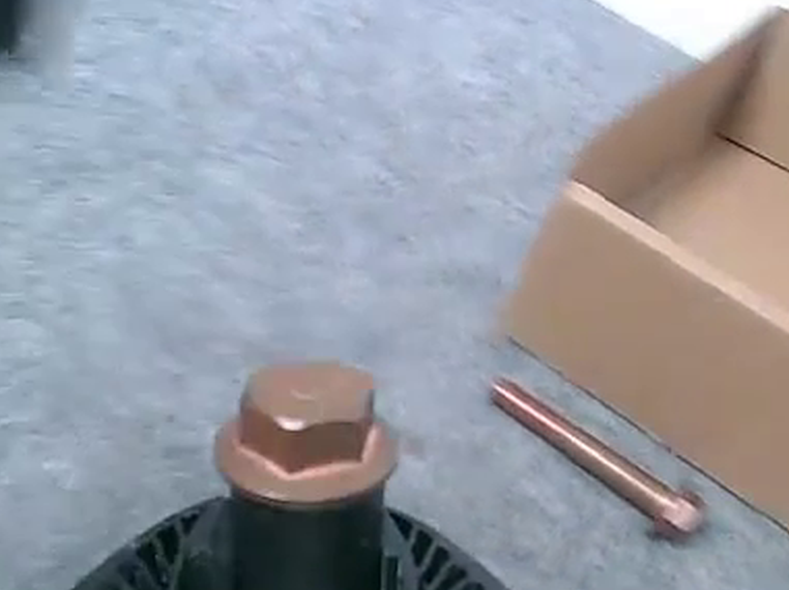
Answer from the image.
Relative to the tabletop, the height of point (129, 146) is 0 cm.
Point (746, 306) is 7 cm above the tabletop.
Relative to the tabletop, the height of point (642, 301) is 5 cm.
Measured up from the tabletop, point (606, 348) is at 2 cm.
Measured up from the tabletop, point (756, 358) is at 5 cm.
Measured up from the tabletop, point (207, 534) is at 14 cm.
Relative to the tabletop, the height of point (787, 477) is 2 cm.
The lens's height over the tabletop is 24 cm.
